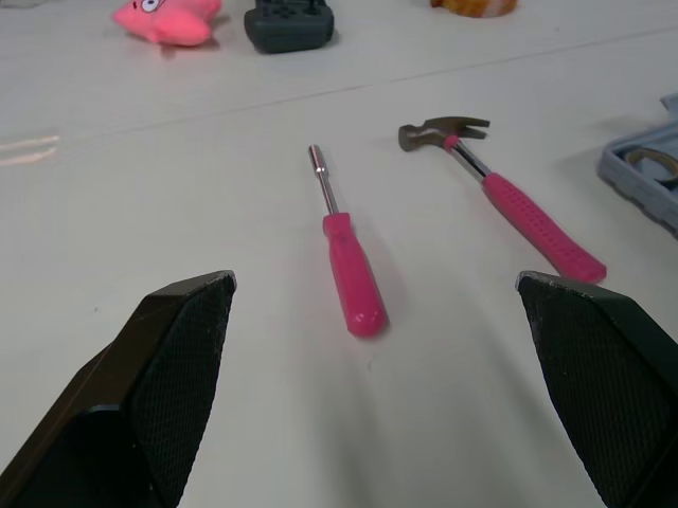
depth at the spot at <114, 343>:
64 millimeters
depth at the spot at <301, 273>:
242 millimeters
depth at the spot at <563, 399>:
83 millimeters
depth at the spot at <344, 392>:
197 millimeters
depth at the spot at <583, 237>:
262 millimeters
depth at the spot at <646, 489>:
62 millimeters
